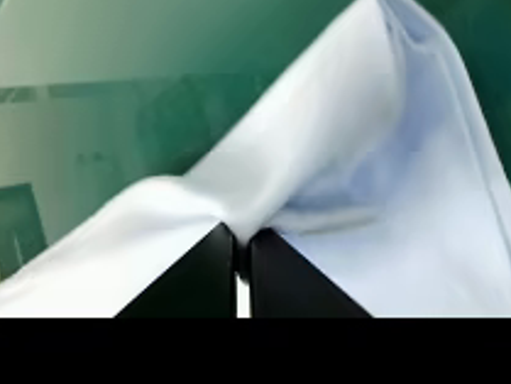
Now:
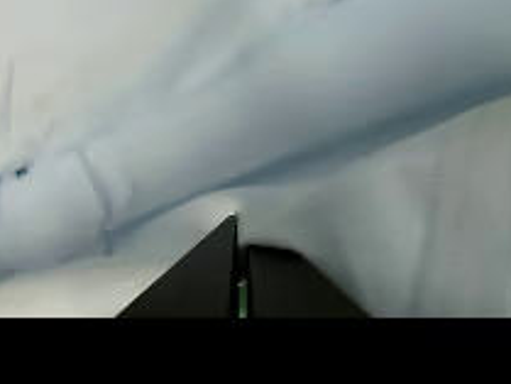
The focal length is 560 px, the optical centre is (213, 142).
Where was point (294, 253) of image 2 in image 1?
on the gripper
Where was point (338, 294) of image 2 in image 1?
on the gripper
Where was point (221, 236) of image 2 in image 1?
on the gripper
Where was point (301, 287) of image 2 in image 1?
on the gripper
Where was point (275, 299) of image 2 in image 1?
on the gripper
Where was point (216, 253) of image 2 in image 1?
on the gripper
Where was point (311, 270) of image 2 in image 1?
on the gripper
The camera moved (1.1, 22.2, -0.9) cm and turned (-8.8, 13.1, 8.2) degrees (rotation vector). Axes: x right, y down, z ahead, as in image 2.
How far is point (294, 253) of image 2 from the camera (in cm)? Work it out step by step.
Match in image 1: it moves with the camera, so can't triangulate
Estimated depth ≈ 13.5 cm
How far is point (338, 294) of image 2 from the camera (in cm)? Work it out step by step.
Match in image 1: it moves with the camera, so can't triangulate
Estimated depth ≈ 11.3 cm
